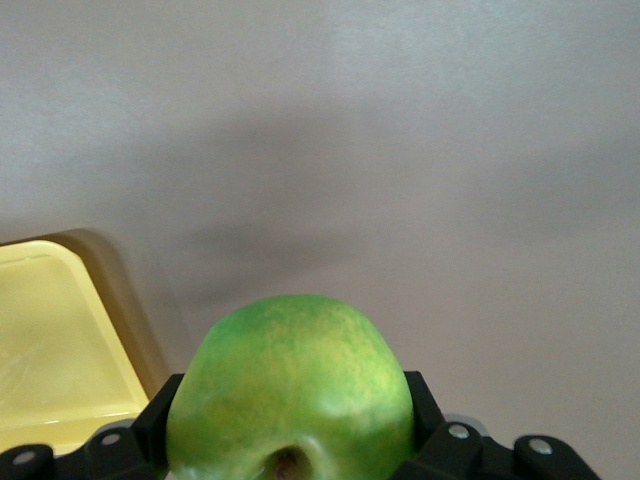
**I need the actual distance from the spot at pixel (x=214, y=208) to the spot at pixel (x=169, y=23), not the on-screen one.
A: 156 millimeters B: 346 millimeters C: 514 millimeters D: 232 millimeters**
A

**camera to the spot at pixel (x=214, y=208) distance pls
A: 365 millimeters B: 184 millimeters C: 726 millimeters D: 93 millimeters**
A

**Camera-to-spot at pixel (x=523, y=291) range?
A: 383 millimeters B: 190 millimeters**
A

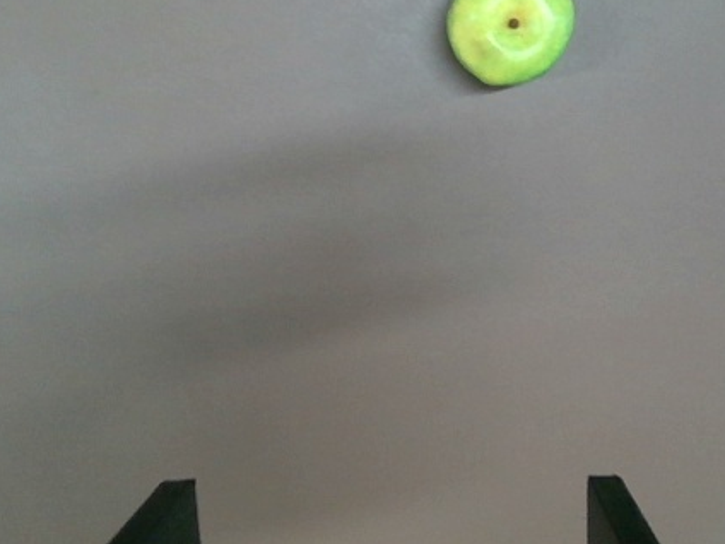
**I need the actual distance from the spot at pixel (x=93, y=520) to the spot at pixel (x=243, y=296), not the on-screen one.
A: 239 millimeters B: 167 millimeters**
A

**camera to the spot at pixel (x=161, y=413) distance pls
A: 553 millimeters B: 268 millimeters**
A

**Camera-to-spot at pixel (x=229, y=467) range?
A: 565 millimeters B: 1214 millimeters**
A

